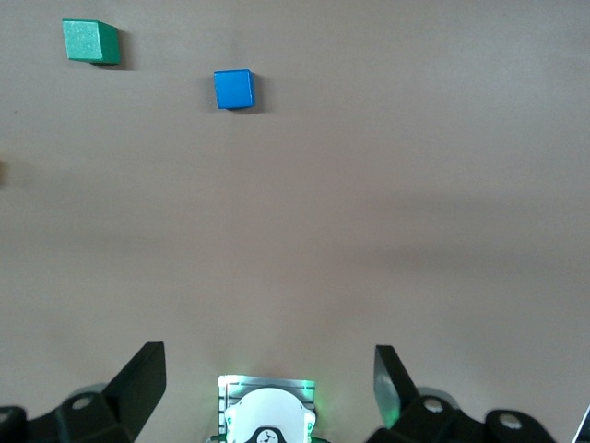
**How far would I have to move to get from the spot at x=165, y=225 to the spot at x=380, y=351 in a straight line?
A. 25.7 centimeters
B. 54.4 centimeters
C. 114.9 centimeters**
B

**Does the spot at x=277, y=241 or the spot at x=380, y=351 sit farther from the camera?
A. the spot at x=277, y=241
B. the spot at x=380, y=351**
A

**Measure the spot at x=528, y=110 to the spot at x=316, y=182, straight line.
A. 35.0 centimeters
B. 17.2 centimeters**
A

**Tell me how far into the scene the spot at x=316, y=182 sits, measured from the camera.
A. 59.2 centimeters
B. 39.4 centimeters
C. 17.5 centimeters
D. 26.3 centimeters**
A

**Looking at this photo, what's the depth of the spot at x=165, y=225?
A. 30.2 centimeters
B. 61.7 centimeters
C. 14.8 centimeters
D. 7.2 centimeters**
B

**the camera and the spot at x=356, y=127 less than 100 centimeters apart?
A. Yes
B. No**
A

